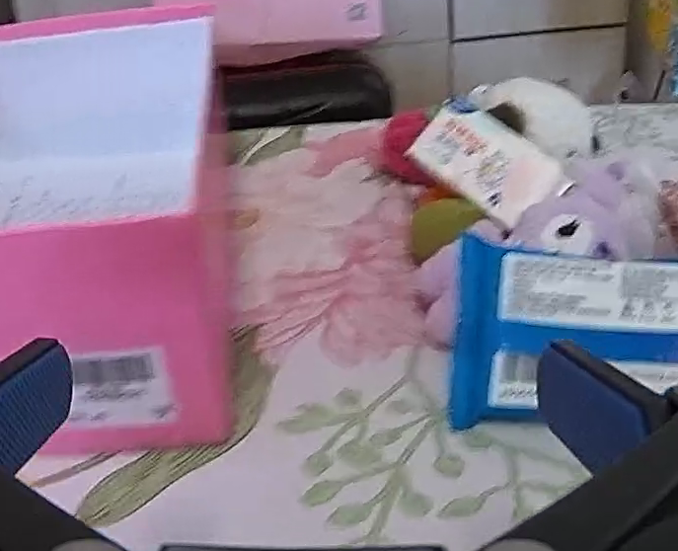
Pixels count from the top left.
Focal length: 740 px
1. quick q: the point at [8, 197] under 0.24 m from the cam?
No
2. What distance is the point at [621, 345] from the camera at? Answer in a sentence.
From where the picture was taken, the point at [621, 345] is about 0.281 m away.
3. What's the range from the camera to the point at [295, 381]? Answer in a sentence.
The point at [295, 381] is at a depth of 0.321 m.
